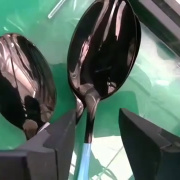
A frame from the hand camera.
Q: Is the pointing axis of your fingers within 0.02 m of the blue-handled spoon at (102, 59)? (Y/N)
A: N.
